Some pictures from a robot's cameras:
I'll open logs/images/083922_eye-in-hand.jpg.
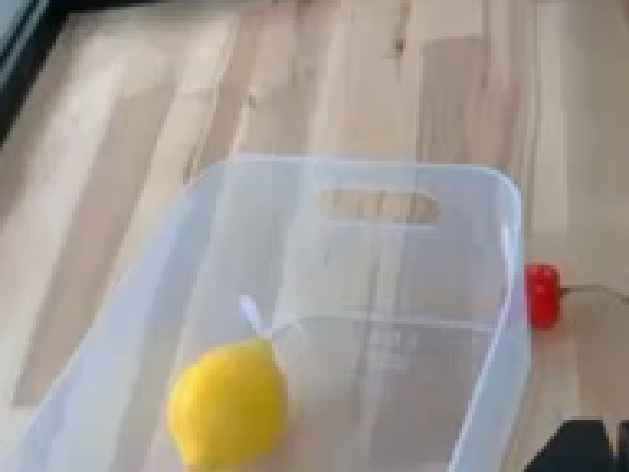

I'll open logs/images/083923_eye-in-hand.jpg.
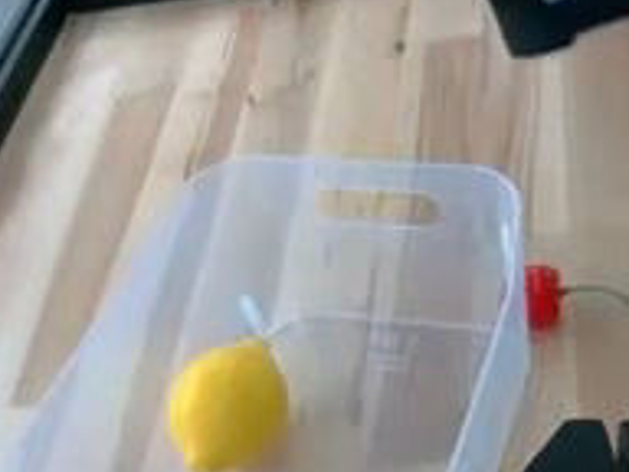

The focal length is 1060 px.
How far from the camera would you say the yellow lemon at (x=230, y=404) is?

0.428 m.

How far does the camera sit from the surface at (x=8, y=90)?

0.682 m.

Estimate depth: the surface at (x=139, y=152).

0.620 m.

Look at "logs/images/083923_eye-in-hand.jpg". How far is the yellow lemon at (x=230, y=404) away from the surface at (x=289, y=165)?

0.177 m.

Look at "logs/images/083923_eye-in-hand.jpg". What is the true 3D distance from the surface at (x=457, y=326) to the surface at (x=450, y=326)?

0.003 m.

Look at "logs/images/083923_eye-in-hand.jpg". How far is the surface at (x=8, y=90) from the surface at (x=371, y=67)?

0.220 m.

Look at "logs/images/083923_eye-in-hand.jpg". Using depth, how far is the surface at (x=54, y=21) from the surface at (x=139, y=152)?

0.167 m.

